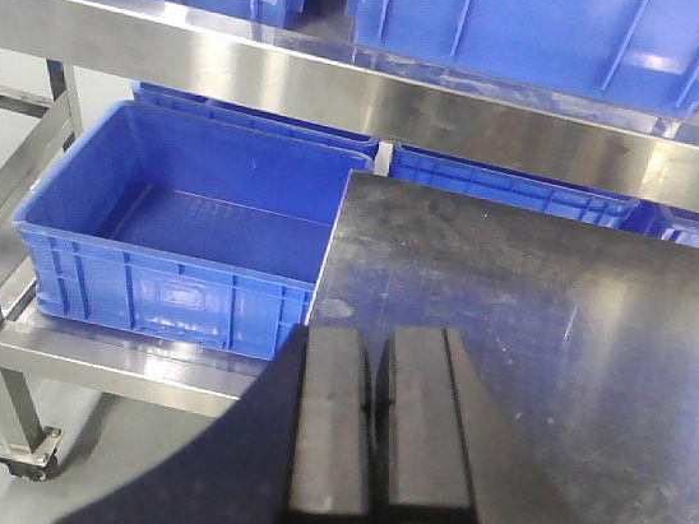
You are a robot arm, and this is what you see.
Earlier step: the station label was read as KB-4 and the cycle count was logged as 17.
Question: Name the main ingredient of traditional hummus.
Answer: Chickpeas

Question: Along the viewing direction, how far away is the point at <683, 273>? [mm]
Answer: 522

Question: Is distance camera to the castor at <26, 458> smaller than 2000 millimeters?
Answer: Yes.

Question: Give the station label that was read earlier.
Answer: KB-4

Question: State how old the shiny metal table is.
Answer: The photo doesn't show the table's age, so I can't tell.

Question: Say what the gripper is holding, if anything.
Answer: No object can be seen held in the gripper.

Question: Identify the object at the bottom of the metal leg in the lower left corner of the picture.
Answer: It is a castor wheel.

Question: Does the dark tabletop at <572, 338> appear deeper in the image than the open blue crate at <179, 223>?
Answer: No.

